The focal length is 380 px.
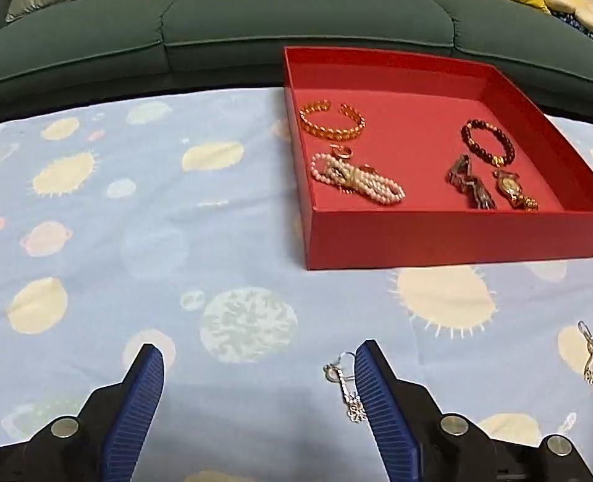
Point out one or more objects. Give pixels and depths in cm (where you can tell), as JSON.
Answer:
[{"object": "pearl bracelet", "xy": [357, 178]}, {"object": "green sofa", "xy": [290, 14], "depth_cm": 76.2}, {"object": "red tray", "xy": [456, 236], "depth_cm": 21.2}, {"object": "gold bangle", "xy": [331, 120]}, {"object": "dark bead bracelet", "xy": [488, 142]}]

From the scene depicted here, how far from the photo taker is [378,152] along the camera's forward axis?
31.1 centimetres

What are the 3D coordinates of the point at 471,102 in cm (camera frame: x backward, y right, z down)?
(-39.2, 20.5, -16.0)

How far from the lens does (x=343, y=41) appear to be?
2.591 ft

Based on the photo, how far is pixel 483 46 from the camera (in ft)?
2.610

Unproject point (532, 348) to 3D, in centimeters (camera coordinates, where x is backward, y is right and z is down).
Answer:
(-19.1, 14.3, 6.2)

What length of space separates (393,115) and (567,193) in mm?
183

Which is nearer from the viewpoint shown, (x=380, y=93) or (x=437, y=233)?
(x=437, y=233)

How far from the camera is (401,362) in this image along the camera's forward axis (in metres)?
0.188

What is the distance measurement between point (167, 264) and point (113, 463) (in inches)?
6.67

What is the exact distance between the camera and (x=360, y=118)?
335 millimetres

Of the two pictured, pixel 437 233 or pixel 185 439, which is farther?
pixel 437 233

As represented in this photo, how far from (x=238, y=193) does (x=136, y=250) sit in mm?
83

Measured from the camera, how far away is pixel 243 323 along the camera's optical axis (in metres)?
0.201

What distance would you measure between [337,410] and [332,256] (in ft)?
0.281

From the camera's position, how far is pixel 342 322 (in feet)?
0.667

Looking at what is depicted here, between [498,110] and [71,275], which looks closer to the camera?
[71,275]

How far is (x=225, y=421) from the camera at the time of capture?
0.164m
